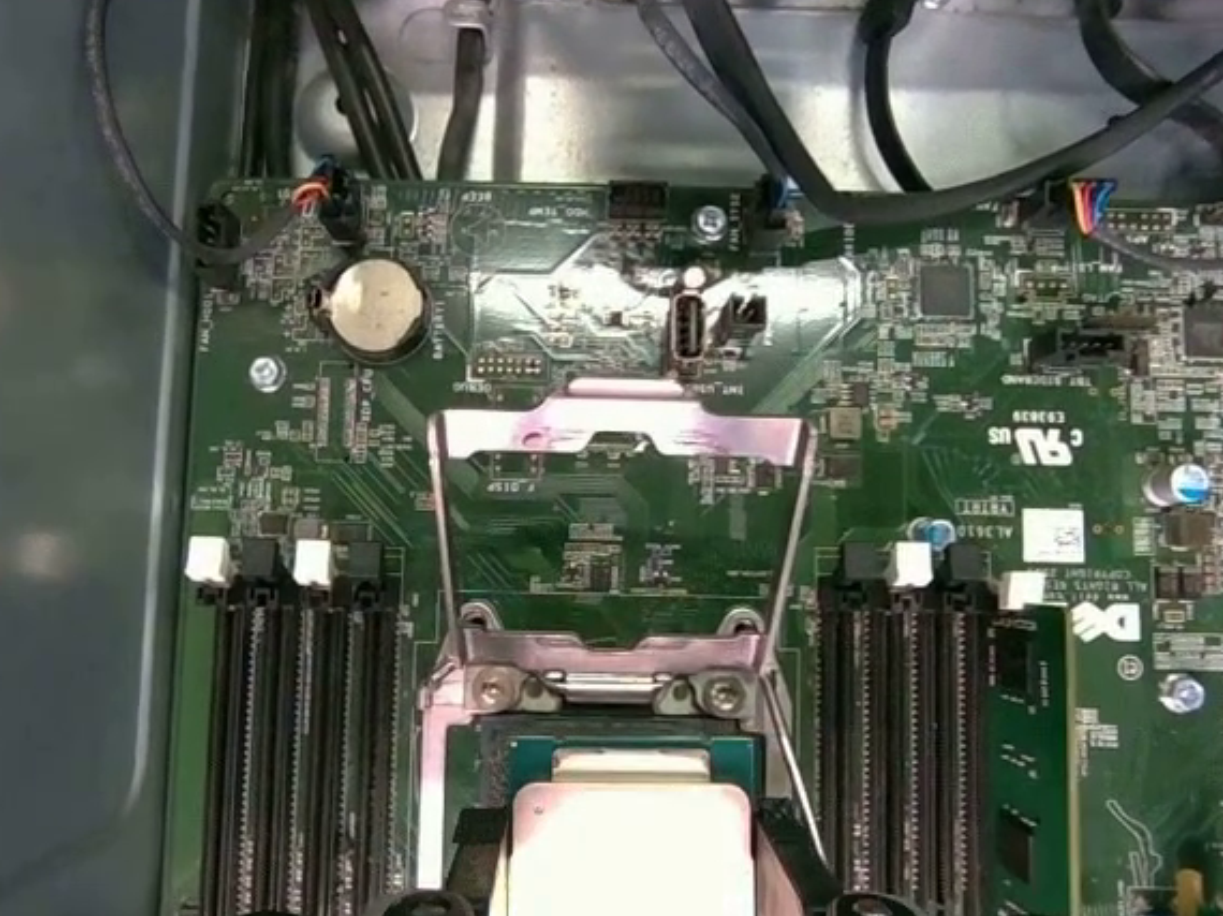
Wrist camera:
- Before I do anything, I need to know how wide the small white sticker is. Report lengths in mm.
- 13 millimetres.
- The small white sticker @ (1052, 530) is how far from the green motherboard @ (930, 397)? Report lengths in mm.
- 38 millimetres.
- Depth reading at the green motherboard? Report lengths in mm.
- 183 millimetres.
